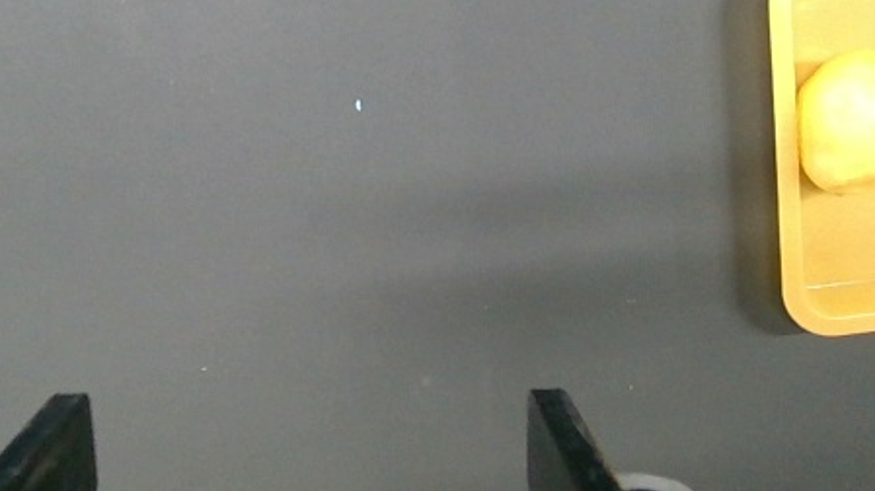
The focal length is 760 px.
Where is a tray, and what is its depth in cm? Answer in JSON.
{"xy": [823, 304], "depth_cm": 51.8}
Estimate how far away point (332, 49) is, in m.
0.512
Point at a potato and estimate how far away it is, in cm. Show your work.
Position in the image: (852, 123)
Edge pixels: (854, 51), (854, 188)
Size in the image = 188 - 51 = 137 px
Actual size ≈ 8.7 cm
Depth = focal length × actual size / size in the image = 760 × 8.7 / 137 = 48.3 cm
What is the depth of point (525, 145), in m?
0.522
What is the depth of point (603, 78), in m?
0.515
